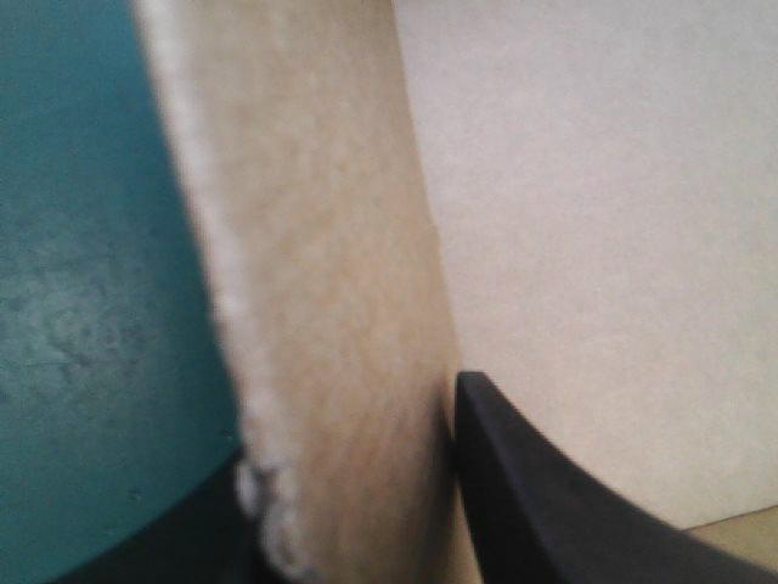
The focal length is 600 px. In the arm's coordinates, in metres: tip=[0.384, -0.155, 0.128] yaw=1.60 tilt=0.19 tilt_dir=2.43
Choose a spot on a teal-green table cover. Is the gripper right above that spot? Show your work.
Teal-green table cover: at (97, 242)
Spot straight below the gripper: (368, 340)
Offset right in the picture ≈ -0.067 m
Offset up in the picture ≈ 0.030 m
Picture right, in the arm's axes = (cos(yaw), sin(yaw)) = (cos(1.60), sin(1.60)) = (-0.029, 1.000)
Picture up, in the arm's axes = (-sin(yaw), cos(yaw)) = (-1.000, -0.029)
Move = offset right × picture right + offset up × picture up = -0.067 × (-0.029, 1.000) + 0.030 × (-1.000, -0.029) = (-0.028, -0.068) m
New position = tip + move = (0.384, -0.155) + (-0.028, -0.068) = (0.356, -0.223) m
Length of the move = √((-0.028)² + (-0.068)²) = 0.074 m
Lined up (within 0.02 m)? 0.074 ≥ 0.02, so no
